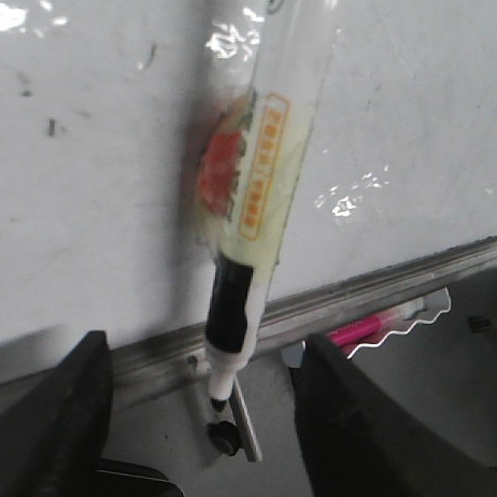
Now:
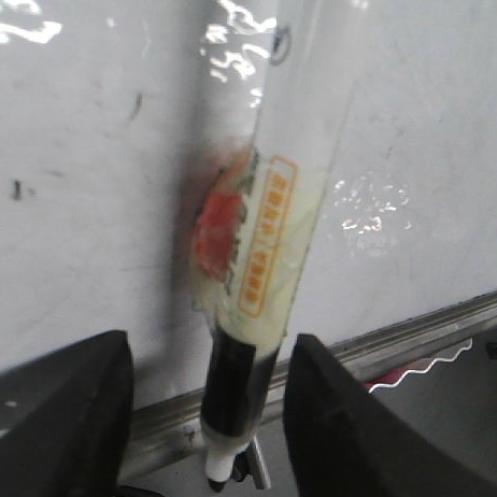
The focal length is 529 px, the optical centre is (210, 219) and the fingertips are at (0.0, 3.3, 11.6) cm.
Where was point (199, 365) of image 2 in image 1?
[201, 298]
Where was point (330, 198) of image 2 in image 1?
[316, 145]
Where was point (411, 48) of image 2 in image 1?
[387, 9]
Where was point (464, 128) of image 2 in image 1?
[435, 85]
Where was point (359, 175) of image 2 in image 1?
[342, 125]
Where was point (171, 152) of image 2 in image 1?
[179, 98]
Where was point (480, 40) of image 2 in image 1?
[445, 3]
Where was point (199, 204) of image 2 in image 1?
[203, 146]
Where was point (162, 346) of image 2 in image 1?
[169, 281]
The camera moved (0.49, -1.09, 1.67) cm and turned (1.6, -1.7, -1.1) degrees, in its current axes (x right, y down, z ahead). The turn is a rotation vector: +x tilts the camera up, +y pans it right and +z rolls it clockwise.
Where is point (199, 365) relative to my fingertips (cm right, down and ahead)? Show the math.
Match in image 1: (201, 298)
Lens distortion: small
Without the rotation = (201, 298) rotated by (-1.6, 1.7, 1.1) degrees = (215, 313)
Shift in y = 313 - 365 = -52 px
Pixels from centre = 313 - 219 = 94 px
Depth = (focal length · move down - pixels from centre · move ahead) / shift = (529 · (-1.09) - 94 · 1.67) / (-52) = (-576.61 - 156.98) / (-52) = -733.59 / (-52) = 14.1 cm
Right of the camera = (x - centre x) · depth / focal length = (199 - 210) · 14.1 / 529 = -0.3 cm
Down from the camera = (y - centre y) · depth / focal length = (365 - 219) · 14.1 / 529 = 3.9 cm
Offset = (right, down, depth) - fingertips = (-0.3, 3.9, 14.1) - (0.0, 3.3, 11.6) = (-0.3, 0.6, 2.5) cm
Would closing now pinch that exact spot? no
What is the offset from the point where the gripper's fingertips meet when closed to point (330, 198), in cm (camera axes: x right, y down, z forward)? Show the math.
Match in image 1: (316, 145)
Lens distortion: small
Without the rotation = (316, 145) rotated by (-1.6, 1.7, 1.1) degrees = (333, 162)
Shift in y = 162 - 198 = -36 px
Pixels from centre = 162 - 219 = -57 px
Depth = (focal length · move down - pixels from centre · move ahead) / shift = (529 · (-1.09) - (-57) · 1.67) / (-36) = (-576.61 - (-95.19)) / (-36) = -481.42 / (-36) = 13.4 cm
Right of the camera = (x - centre x) · depth / focal length = (330 - 210) · 13.4 / 529 = 3.0 cm
Down from the camera = (y - centre y) · depth / focal length = (198 - 219) · 13.4 / 529 = -0.5 cm
Offset = (right, down, depth) - fingertips = (3.0, -0.5, 13.4) - (0.0, 3.3, 11.6) = (3.0, -3.8, 1.8) cm
Would closing now pinch that exact spot? no
